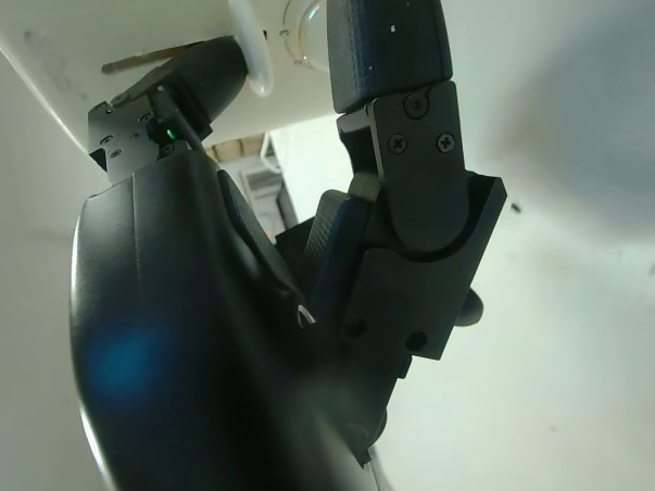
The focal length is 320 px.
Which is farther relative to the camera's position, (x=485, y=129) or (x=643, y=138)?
(x=485, y=129)

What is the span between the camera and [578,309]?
0.402 ft

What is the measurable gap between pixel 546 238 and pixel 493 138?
4.3cm

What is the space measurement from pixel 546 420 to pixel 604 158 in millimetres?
133

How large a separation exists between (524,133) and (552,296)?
0.215ft

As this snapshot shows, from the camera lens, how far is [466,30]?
11.9 centimetres

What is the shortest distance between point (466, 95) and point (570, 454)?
173 millimetres

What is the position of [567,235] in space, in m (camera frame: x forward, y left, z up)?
(0.115, -0.085, 0.004)

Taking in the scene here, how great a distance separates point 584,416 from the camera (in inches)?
5.49

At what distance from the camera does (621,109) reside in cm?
8.6

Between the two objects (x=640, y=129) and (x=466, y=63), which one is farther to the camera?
(x=466, y=63)

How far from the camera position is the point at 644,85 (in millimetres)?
80

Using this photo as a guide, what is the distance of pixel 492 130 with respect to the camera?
12.6cm

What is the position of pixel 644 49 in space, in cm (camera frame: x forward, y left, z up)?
(7.6, -7.8, 4.8)

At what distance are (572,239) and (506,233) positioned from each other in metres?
0.027

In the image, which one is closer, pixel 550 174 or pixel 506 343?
pixel 550 174

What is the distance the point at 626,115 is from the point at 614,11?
0.027 meters

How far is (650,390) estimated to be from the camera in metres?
0.109

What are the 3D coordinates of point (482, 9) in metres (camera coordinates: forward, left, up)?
(0.110, -0.054, 0.082)

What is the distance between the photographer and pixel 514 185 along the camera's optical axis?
0.127m

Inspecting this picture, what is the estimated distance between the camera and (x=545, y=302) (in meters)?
0.135
